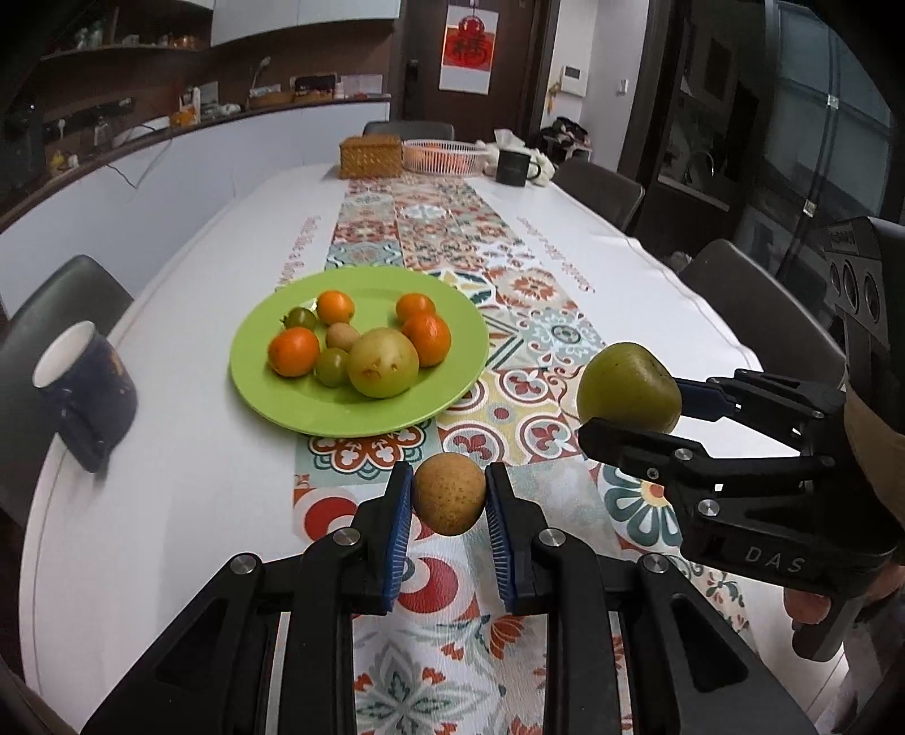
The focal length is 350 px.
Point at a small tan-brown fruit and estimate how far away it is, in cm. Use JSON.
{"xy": [449, 494], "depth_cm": 10.3}
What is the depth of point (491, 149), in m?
0.85
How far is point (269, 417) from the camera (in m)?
0.21
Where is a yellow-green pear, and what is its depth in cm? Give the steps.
Pixel: (383, 363)
Endpoints: (345, 363), (419, 363)
Size in pixels = 419 − 345 = 74 px
True size ≈ 5.0 cm
Depth = focal length × true size / size in pixels = 350 × 5.0 / 74 = 23.6 cm
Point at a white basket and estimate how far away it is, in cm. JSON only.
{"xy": [446, 156], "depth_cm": 76.5}
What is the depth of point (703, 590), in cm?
15.9
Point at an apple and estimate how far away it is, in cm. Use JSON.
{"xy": [628, 388], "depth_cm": 12.8}
